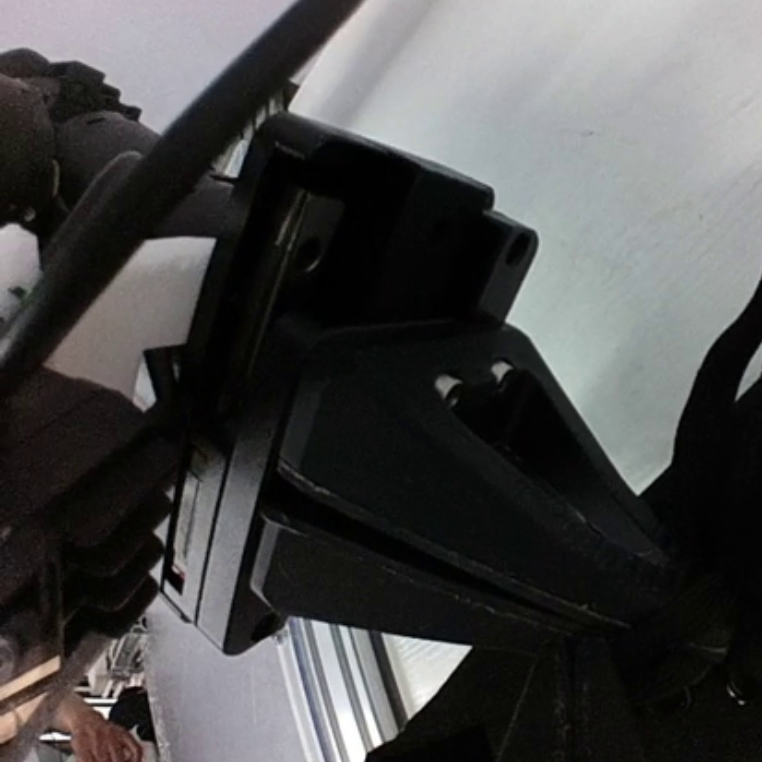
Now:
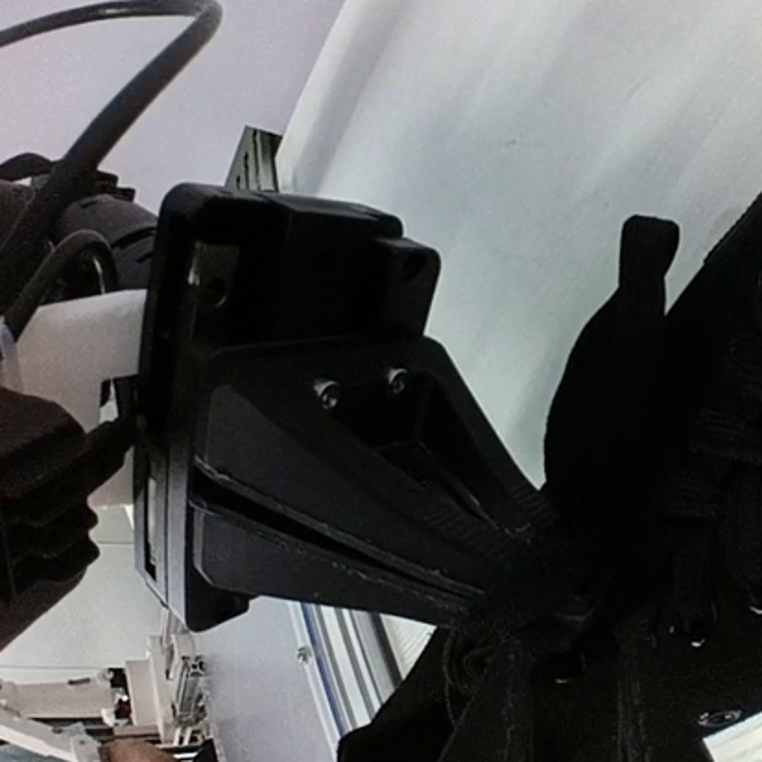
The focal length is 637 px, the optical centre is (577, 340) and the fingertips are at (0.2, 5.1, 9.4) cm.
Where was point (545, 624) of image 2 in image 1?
[680, 655]
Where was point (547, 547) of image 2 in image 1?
[697, 581]
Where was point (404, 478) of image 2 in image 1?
[547, 500]
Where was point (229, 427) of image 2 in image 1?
[340, 431]
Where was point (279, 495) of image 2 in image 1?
[397, 516]
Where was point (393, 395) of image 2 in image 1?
[496, 394]
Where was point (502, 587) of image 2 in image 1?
[652, 621]
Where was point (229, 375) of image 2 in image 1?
[347, 366]
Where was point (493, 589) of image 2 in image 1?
[641, 623]
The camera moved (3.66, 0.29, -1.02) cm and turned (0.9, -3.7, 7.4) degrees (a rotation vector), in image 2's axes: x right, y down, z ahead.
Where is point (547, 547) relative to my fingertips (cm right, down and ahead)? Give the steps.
Same point in image 1: (697, 581)
Lens distortion: noticeable, but triangulation still works here
Without the rotation = (697, 581) rotated by (-0.9, 3.7, -7.4) degrees = (773, 576)
Parallax in x = 773 - 547 = 226 px
Pixels from centre = 773 - 577 = 196 px
Depth = (focal length × move right - pixels from centre × move ahead) / parallax = (637 × 3.66 - 196 × (-1.02)) / 226 = (2331.42 - (-199.92)) / 226 = 2531.34 / 226 = 11.2 cm
Right of the camera ≈ -0.6 cm
Down from the camera ≈ 3.8 cm
From the fingertips = (right, down, depth) - fingertips = (-0.6, 3.8, 11.2) - (0.2, 5.1, 9.4) = (-0.8, -1.3, 1.8) cm
Between the fingers? no
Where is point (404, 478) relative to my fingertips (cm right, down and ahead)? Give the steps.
Same point in image 1: (547, 500)
Lens distortion: small
Without the rotation = (547, 500) rotated by (-0.9, 3.7, -7.4) degrees = (610, 511)
Parallax in x = 610 - 404 = 206 px
Pixels from centre = 610 - 577 = 33 px
Depth = (focal length × move right - pixels from centre × move ahead) / parallax = (637 × 3.66 - 33 × (-1.02)) / 206 = (2331.42 - (-33.66)) / 206 = 2365.08 / 206 = 11.5 cm
Right of the camera = (x - centre x) × depth / focal length = (404 - 577) × 11.5 / 637 = -3.1 cm
Down from the camera = (y - centre y) × depth / focal length = (478 - 340) × 11.5 / 637 = 2.5 cm
From the fingertips = (right, down, depth) - fingertips = (-3.1, 2.5, 11.5) - (0.2, 5.1, 9.4) = (-3.3, -2.6, 2.1) cm
Between the fingers? no
